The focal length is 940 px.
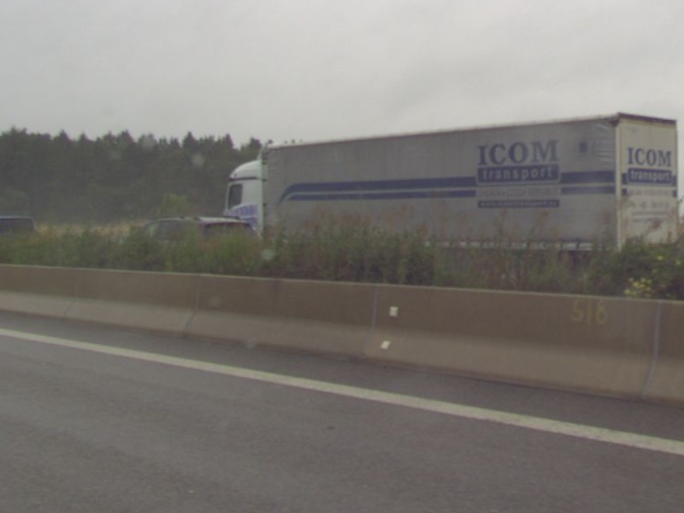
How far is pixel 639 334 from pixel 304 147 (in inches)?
886

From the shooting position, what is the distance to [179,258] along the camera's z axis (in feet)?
45.9

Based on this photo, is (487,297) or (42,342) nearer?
(487,297)

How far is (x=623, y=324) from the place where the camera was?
7687mm

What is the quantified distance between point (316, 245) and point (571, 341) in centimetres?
438

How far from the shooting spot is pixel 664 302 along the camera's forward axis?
734cm

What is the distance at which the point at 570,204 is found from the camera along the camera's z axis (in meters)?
21.4

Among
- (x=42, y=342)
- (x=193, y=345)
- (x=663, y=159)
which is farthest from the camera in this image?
(x=663, y=159)

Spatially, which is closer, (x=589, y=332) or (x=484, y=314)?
(x=589, y=332)

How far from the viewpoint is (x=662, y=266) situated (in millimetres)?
8229

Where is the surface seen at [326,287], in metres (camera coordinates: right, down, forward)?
(-0.14, 0.34, 10.79)

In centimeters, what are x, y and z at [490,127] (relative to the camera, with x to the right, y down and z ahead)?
(376, -317, 2343)

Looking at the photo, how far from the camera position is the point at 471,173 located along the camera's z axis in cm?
2414

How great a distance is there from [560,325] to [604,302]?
1.55 ft

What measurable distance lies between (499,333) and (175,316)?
5.59 meters

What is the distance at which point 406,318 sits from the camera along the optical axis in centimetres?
975

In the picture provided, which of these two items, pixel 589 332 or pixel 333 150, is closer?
pixel 589 332

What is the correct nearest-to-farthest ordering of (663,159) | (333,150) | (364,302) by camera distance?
1. (364,302)
2. (663,159)
3. (333,150)

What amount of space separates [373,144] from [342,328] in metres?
17.0

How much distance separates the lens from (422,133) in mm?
25386

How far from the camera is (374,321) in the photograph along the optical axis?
10.1m

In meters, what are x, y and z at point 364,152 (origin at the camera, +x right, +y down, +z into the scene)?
(0.70, -2.91, 27.36)

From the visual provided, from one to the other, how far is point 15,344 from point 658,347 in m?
8.36
